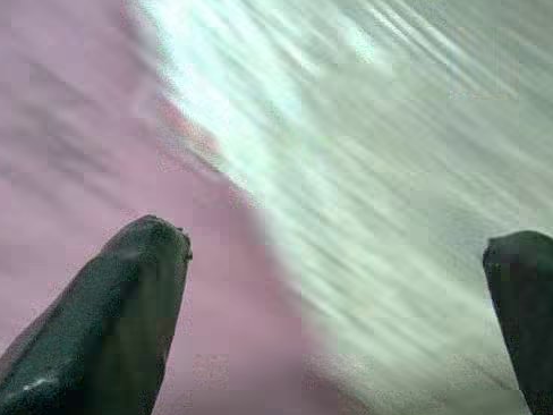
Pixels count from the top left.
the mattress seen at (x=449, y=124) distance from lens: 42.2 cm
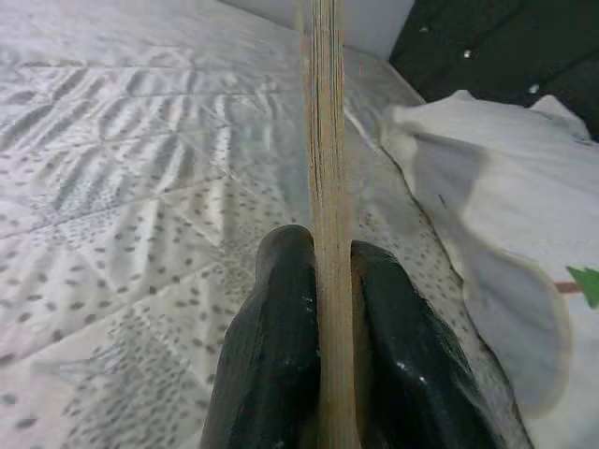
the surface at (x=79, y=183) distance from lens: 36.3 cm
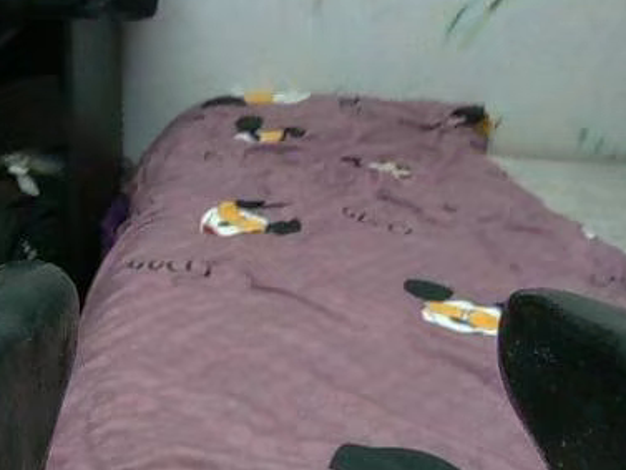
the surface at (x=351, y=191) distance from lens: 102.4 cm
